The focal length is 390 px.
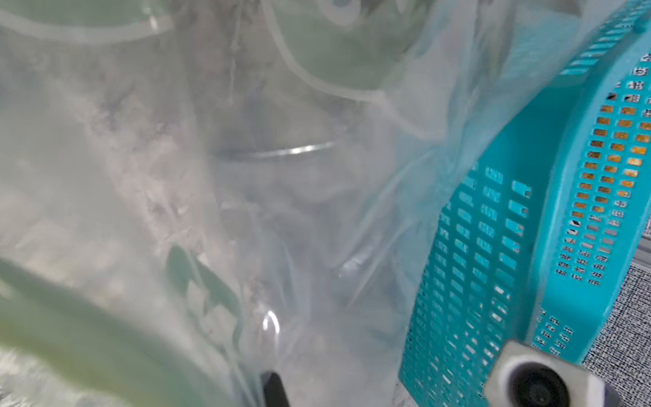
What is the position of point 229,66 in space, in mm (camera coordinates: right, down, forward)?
(-39, -52, 151)

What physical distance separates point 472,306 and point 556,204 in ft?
0.34

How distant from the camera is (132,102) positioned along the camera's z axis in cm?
12.9

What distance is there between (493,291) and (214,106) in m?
0.18

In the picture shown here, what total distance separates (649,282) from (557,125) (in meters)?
0.76

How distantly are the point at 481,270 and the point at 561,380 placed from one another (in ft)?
0.26

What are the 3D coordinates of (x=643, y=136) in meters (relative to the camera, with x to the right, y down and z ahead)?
(0.261, -0.056, 0.387)

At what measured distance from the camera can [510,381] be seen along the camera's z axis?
0.17m

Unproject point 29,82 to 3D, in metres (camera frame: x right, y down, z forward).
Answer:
(-0.089, -0.034, 0.102)

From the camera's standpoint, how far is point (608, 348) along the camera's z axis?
76.0 centimetres

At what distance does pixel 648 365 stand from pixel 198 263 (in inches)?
31.45

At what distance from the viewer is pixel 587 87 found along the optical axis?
0.568ft

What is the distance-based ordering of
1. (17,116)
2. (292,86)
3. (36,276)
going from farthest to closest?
(292,86)
(36,276)
(17,116)

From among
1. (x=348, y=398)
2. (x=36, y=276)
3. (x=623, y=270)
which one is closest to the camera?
(x=36, y=276)

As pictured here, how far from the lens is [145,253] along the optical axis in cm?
15.9

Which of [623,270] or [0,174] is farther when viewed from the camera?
[623,270]

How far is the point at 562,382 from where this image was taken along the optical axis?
17.0 cm

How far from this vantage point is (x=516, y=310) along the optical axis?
23.0 cm

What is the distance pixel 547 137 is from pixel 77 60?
7.19 inches

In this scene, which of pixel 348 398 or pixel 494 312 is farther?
pixel 348 398

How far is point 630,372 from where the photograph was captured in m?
0.74

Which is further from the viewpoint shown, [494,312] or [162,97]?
[494,312]

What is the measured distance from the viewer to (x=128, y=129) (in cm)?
13.2
